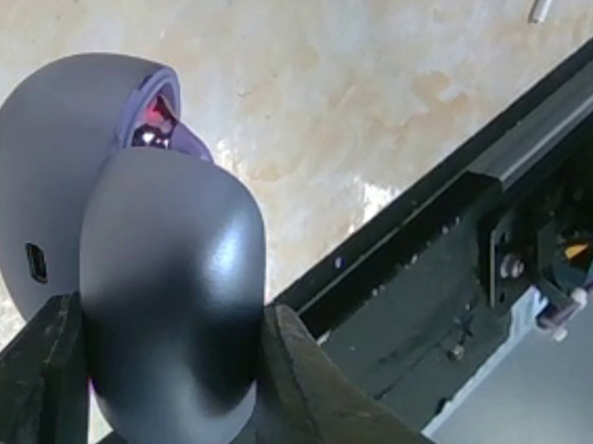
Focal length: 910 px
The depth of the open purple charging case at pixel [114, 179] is 12 cm.
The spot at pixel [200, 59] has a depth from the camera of 29 cm.
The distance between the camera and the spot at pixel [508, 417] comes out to 60 cm.
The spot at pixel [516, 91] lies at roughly 47 cm from the camera.
